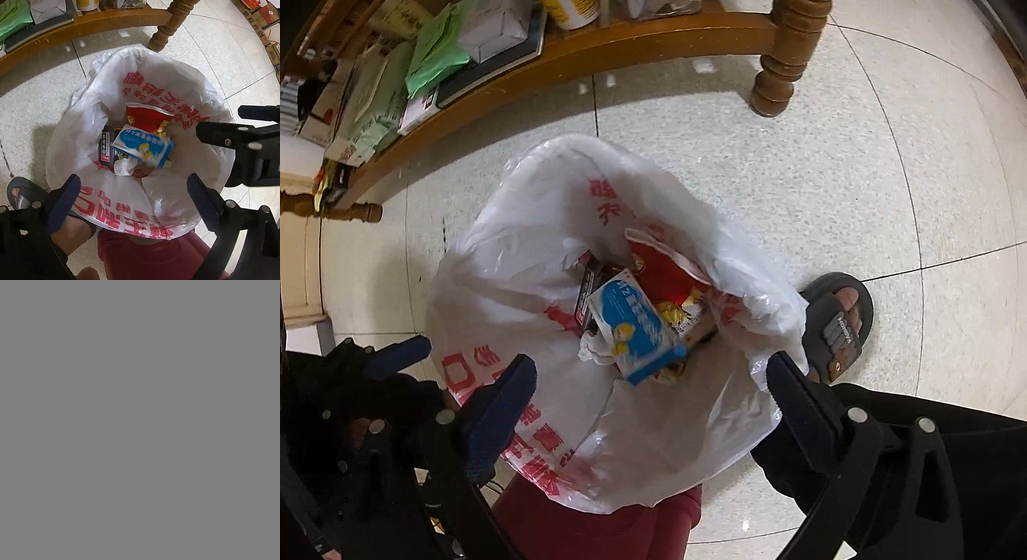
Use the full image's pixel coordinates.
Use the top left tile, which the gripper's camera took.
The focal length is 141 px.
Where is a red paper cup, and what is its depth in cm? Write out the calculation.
Pixel: (146, 117)
Edges: (126, 111), (167, 124)
Apparent size = sqrt((167 - 126)**2 + (124 - 111)**2) = 43 px
Actual size ~ 9.8 cm
Distance = focal length * actual size / apparent size = 141 * 9.8 / 43 = 32.1 cm
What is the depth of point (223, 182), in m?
0.168
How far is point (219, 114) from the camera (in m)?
0.196
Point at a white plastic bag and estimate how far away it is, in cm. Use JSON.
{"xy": [112, 92], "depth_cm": 19.1}
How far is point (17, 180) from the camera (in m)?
0.281
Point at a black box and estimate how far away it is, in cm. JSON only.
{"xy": [107, 147], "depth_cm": 32.1}
